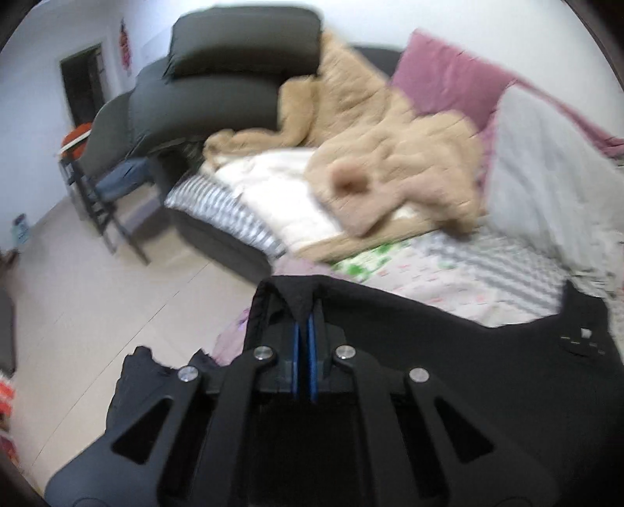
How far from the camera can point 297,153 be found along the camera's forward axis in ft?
2.146

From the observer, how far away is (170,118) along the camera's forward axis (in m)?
0.530

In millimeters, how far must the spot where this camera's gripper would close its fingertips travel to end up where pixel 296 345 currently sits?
42

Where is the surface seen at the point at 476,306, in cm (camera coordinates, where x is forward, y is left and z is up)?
(32.6, -29.5, -9.6)

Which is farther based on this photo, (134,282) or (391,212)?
(134,282)

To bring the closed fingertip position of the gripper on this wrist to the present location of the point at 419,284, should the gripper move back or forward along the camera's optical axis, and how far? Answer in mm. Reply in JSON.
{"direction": "forward", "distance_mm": 243}

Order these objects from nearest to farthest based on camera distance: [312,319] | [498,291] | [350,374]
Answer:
1. [350,374]
2. [312,319]
3. [498,291]

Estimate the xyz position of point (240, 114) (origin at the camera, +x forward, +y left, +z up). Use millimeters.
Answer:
(624, 191, 411)

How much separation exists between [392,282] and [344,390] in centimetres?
34.6

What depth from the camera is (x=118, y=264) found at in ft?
3.318

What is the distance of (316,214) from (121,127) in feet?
2.272

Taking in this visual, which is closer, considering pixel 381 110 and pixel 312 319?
pixel 312 319

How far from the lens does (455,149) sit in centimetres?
37.7

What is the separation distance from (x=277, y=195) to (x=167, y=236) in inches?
35.46

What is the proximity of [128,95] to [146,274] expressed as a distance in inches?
31.10

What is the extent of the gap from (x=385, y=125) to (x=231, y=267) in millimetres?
676

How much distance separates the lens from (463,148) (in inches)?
14.70

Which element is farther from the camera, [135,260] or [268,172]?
[135,260]

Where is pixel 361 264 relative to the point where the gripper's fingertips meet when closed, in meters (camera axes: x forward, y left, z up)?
(0.291, -0.103, 0.010)

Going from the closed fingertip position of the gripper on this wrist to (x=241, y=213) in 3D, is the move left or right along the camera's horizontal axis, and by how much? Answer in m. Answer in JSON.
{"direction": "left", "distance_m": 0.146}

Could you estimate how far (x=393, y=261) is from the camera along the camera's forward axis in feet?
1.358

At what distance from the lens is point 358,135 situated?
48.0cm

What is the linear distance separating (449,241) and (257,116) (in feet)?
2.067

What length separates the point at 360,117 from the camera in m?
0.608

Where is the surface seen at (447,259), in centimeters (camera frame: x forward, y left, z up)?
(40.1, -27.4, -1.6)

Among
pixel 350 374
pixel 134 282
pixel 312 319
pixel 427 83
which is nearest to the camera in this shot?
pixel 350 374

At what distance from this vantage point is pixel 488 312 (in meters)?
0.315
